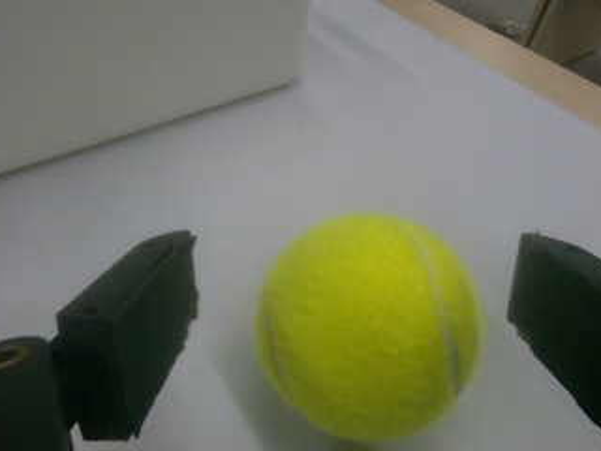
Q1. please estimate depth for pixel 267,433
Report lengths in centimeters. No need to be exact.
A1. 14 centimeters from the camera.

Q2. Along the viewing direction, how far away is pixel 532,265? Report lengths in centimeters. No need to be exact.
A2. About 9 centimeters from the camera.

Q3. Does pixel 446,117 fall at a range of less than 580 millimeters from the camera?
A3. yes

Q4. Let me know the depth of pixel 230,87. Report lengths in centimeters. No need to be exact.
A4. Somewhere near 24 centimeters.

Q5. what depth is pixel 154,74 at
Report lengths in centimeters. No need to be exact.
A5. Pixel 154,74 sits about 21 centimeters away.

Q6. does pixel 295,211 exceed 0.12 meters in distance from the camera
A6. yes

